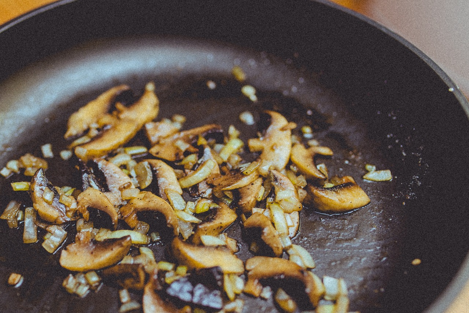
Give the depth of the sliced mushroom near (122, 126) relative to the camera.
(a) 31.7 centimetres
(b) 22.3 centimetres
b
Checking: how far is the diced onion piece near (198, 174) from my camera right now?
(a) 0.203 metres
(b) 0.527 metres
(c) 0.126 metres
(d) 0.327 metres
a
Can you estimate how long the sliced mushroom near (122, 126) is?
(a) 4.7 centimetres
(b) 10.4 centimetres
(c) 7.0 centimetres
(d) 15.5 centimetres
a
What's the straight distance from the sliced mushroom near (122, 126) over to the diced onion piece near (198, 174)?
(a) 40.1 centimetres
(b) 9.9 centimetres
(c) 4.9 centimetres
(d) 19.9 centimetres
c
